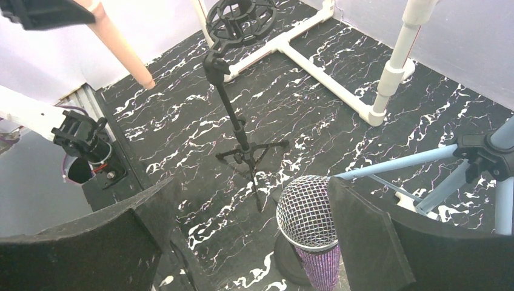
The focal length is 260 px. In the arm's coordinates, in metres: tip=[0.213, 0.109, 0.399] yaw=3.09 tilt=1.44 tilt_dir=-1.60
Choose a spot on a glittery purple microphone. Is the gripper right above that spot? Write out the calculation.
Glittery purple microphone: pixel (304, 214)
Going straight down, the gripper lands at: (290, 271)
Offset right in the picture ~ 0.027 m
Offset up in the picture ~ -0.010 m, after correcting for the viewing angle (in raw pixels, the point is above the landing spot)
Picture right, in the arm's axes = (cos(yaw), sin(yaw)) = (cos(3.09), sin(3.09)) = (-0.999, 0.052)
Picture up, in the arm's axes = (-sin(yaw), cos(yaw)) = (-0.052, -0.999)
Move = offset right * picture right + offset up * picture up = 0.027 * (-0.999, 0.052) + (-0.010) * (-0.052, -0.999) = (-0.026, 0.011) m
Goal = tip + move = (0.213, 0.109) + (-0.026, 0.011) = (0.187, 0.120) m
Distance to move = sqrt((-0.026)**2 + 0.011**2) = 0.028 m
Lined up (within 0.02 m)? 0.028 >= 0.02, so no
